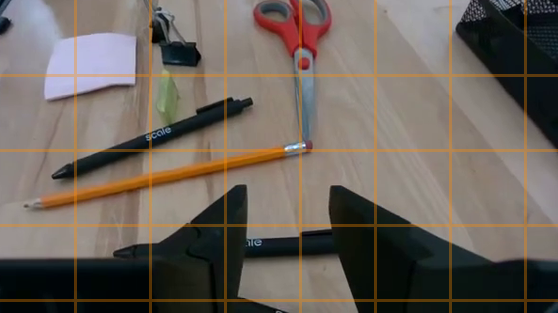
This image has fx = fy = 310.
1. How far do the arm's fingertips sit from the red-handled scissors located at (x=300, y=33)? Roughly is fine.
0.22 m
